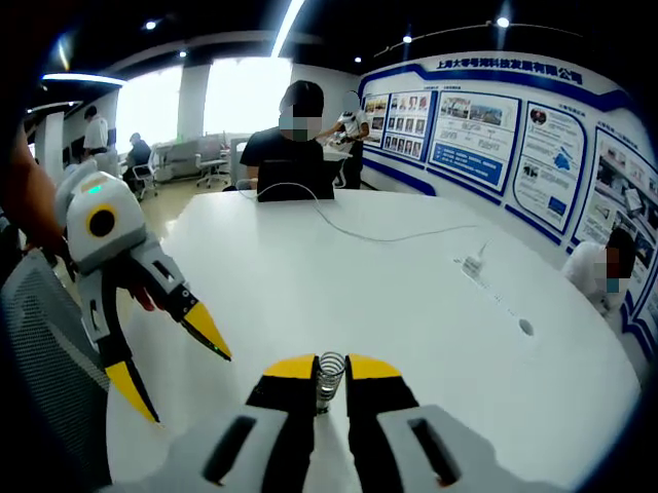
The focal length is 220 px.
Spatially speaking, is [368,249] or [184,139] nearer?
[368,249]

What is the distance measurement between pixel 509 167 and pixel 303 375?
235.3 cm

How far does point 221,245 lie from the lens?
353mm

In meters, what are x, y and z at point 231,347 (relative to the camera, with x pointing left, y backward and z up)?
(0.105, -0.194, -0.098)

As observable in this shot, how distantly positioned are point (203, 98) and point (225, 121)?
774mm

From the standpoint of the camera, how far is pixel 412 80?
2.317 m

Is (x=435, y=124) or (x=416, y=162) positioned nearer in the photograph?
(x=435, y=124)

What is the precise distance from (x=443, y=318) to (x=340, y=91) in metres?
4.958

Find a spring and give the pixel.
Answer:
(329, 375)

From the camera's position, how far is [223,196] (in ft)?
1.880

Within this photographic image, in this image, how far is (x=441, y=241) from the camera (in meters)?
0.487

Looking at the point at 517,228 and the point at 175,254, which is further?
the point at 517,228

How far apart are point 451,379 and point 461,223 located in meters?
0.606

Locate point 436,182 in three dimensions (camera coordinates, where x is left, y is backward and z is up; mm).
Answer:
(-1332, -2447, 918)

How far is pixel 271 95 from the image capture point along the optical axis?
3.299 metres

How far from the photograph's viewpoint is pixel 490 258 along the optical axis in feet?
1.490

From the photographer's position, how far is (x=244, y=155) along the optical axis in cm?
84.1

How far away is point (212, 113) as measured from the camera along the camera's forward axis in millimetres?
3079
